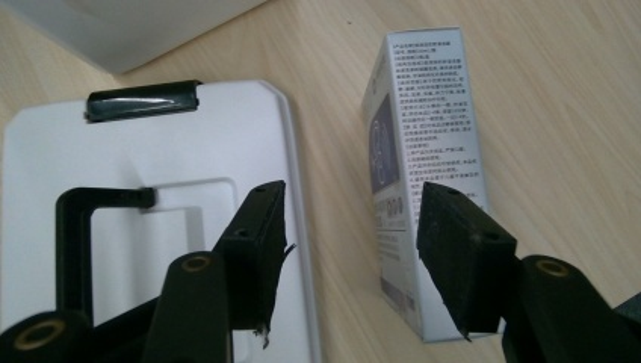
Give me the range from the camera to the point at column 284, row 330. About 19.2 cm.
How far away does the box near column 428, row 152 sit from the point where this was shot? About 14.2 cm.
The point at column 280, row 133 and the point at column 489, row 319: which is further from the camera? The point at column 280, row 133.
i need the depth for the point at column 130, row 17 About 18.6 cm.
If you measured from the camera, how much farther would the point at column 189, row 43 be than the point at column 91, row 144? About 3.8 cm.
The point at column 301, row 47 — depth? About 23.9 cm.
